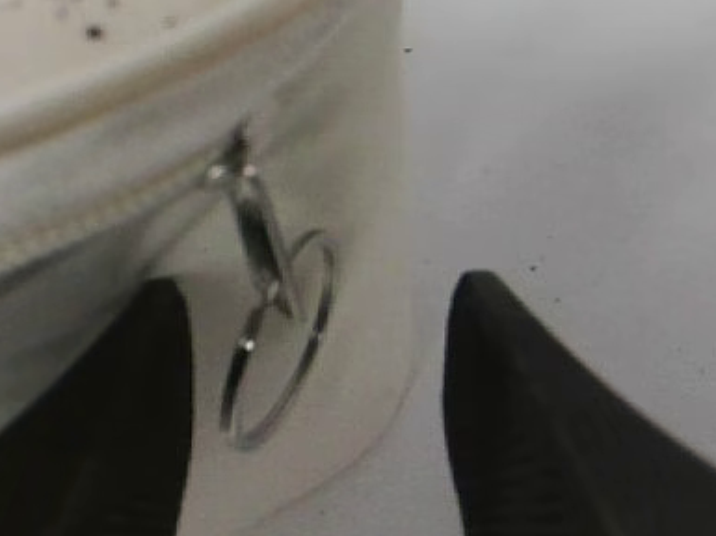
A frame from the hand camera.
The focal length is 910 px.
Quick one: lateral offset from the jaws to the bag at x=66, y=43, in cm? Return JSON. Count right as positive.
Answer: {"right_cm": -2.1}
